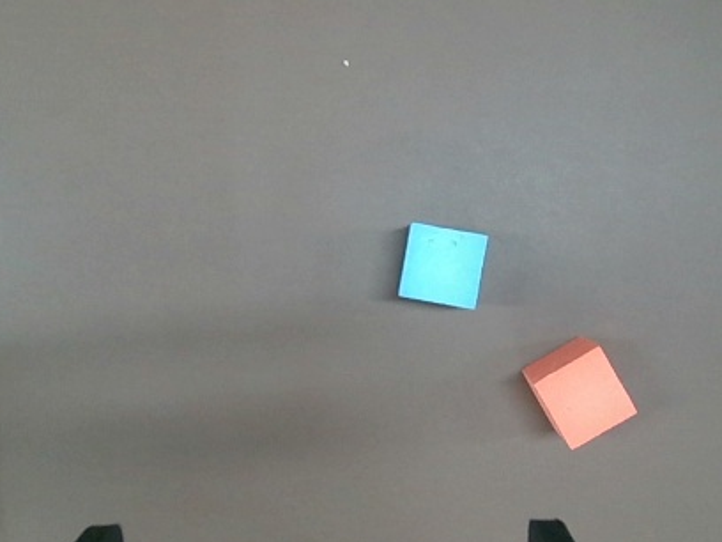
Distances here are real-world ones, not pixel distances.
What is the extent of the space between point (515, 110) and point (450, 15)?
3.87 inches

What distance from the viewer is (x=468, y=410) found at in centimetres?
59.7

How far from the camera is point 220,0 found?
0.59 m

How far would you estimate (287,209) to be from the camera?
0.59 meters

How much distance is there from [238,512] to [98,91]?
389 millimetres

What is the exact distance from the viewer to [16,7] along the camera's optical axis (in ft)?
1.96

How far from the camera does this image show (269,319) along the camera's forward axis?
599 mm

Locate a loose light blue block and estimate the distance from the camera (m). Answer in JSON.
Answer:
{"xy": [443, 264], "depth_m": 0.536}

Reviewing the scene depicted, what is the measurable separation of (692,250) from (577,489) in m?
0.23

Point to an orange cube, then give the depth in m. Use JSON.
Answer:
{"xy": [579, 390], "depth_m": 0.534}

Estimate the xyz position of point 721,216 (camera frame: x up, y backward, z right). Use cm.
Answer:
(4.6, -58.2, 31.0)

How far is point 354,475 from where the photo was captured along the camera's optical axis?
602 millimetres

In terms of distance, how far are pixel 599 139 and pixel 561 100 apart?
4.6 cm

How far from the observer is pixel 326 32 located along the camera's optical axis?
588 millimetres

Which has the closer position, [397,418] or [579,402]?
[579,402]

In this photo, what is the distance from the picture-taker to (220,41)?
0.59 metres

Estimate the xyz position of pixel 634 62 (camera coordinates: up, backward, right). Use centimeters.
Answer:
(17.7, -58.0, 23.3)

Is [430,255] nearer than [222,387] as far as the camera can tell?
Yes
